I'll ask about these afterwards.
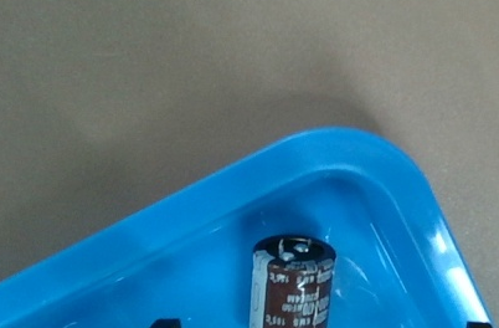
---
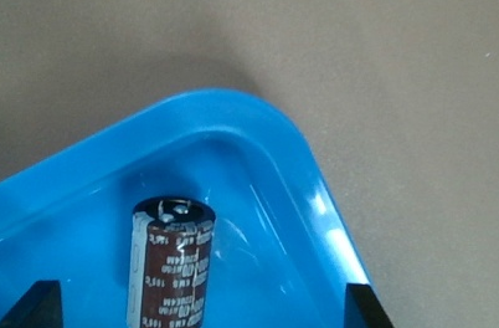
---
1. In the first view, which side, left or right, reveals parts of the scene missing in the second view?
left
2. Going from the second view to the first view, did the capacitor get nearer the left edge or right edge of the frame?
right edge
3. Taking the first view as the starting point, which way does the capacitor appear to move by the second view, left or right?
left
